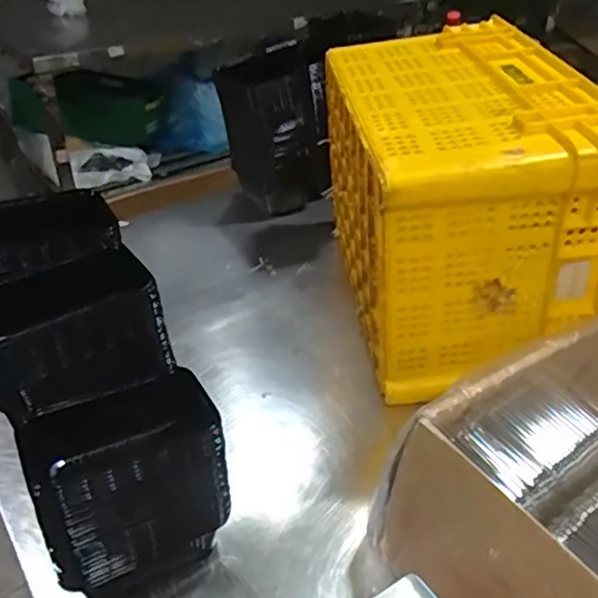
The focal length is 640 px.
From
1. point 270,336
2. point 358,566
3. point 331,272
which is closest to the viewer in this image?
point 358,566

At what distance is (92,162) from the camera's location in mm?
2699

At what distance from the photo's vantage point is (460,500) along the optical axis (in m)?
0.60

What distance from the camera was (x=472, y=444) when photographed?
62.5 cm

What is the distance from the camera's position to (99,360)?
663 millimetres

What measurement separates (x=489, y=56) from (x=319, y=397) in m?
0.60

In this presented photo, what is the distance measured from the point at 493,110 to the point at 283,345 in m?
0.47

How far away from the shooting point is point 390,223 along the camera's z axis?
0.74 meters

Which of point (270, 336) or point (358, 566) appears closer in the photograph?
point (358, 566)

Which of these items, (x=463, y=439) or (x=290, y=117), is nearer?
(x=463, y=439)

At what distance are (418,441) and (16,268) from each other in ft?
1.54

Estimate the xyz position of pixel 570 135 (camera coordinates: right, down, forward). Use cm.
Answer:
(31.3, -18.8, 73.8)

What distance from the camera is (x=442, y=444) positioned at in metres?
0.61

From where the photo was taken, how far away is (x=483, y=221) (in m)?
0.76

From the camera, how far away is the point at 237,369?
0.98 metres

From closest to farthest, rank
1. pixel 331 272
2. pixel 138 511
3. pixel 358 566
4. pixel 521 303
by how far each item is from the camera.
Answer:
pixel 138 511 < pixel 358 566 < pixel 521 303 < pixel 331 272

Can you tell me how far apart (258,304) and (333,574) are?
541 mm

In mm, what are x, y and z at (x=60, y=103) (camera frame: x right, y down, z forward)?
(-959, -787, 2633)

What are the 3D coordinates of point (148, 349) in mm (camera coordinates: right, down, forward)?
(-159, 53, 686)

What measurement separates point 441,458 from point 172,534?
279 mm

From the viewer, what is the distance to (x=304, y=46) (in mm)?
1394

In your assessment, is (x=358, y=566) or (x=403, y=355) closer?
(x=358, y=566)

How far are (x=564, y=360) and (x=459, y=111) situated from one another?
0.35 metres
